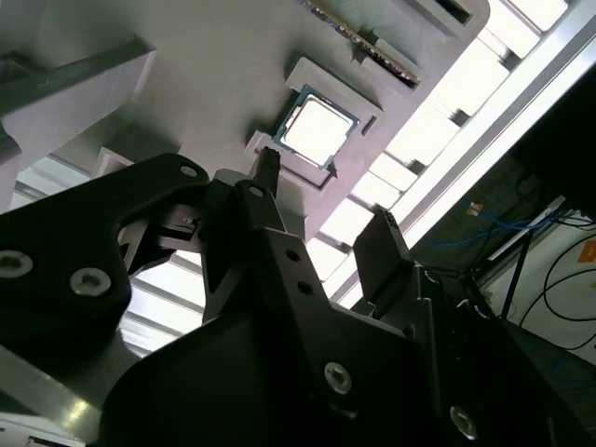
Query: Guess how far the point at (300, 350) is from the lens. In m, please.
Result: 0.066 m
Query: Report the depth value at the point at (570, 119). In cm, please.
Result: 105.3 cm
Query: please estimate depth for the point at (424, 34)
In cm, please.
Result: 19.6 cm
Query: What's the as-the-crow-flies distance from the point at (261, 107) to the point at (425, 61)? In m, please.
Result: 0.096 m
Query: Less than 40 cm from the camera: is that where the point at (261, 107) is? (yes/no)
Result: Yes
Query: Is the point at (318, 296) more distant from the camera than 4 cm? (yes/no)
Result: Yes
